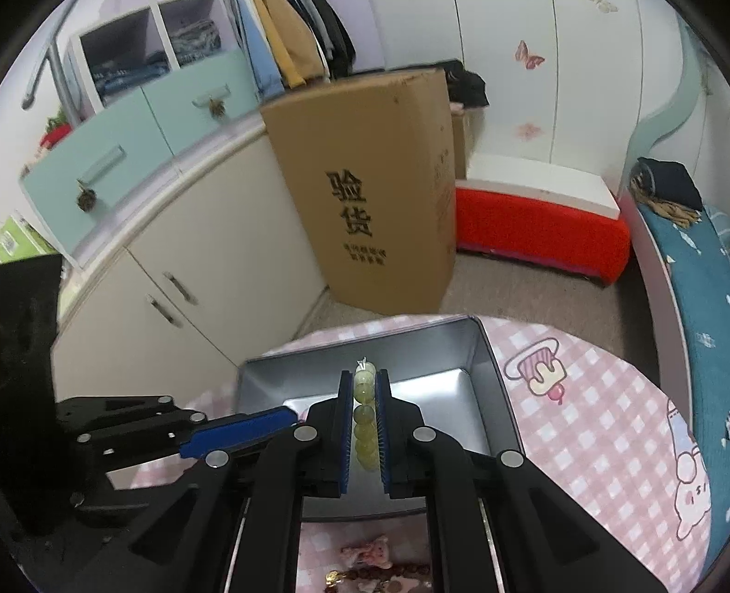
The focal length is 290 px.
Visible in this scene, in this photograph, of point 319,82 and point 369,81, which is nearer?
point 369,81

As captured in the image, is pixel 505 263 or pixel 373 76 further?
pixel 505 263

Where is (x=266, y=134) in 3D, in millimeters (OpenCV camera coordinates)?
(-287, -478, 709)

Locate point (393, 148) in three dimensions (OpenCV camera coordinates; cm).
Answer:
(6.4, -34.1, 59.2)

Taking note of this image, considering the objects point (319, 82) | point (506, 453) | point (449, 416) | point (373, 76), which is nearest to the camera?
point (506, 453)

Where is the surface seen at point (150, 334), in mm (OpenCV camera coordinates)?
(-506, 85, 533)

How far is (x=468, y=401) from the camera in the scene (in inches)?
7.16

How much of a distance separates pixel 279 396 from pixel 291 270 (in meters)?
0.824

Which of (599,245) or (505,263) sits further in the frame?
(505,263)

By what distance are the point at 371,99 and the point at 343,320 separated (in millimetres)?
846

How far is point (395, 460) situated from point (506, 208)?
1071 mm

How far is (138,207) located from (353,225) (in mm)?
626

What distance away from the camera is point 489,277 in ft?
3.761

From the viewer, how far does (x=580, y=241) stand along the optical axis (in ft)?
2.821

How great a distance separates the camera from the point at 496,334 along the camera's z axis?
210mm

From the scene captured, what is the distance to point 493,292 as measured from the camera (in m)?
1.093

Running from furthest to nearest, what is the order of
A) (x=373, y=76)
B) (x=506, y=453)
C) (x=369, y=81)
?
(x=373, y=76)
(x=369, y=81)
(x=506, y=453)

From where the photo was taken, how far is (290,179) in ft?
2.635

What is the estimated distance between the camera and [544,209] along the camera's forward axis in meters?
0.856

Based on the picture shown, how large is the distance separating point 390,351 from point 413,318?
0.072m

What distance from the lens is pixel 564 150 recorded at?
0.915m

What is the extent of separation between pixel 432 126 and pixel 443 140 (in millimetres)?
103

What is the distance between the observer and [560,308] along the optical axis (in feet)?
3.159
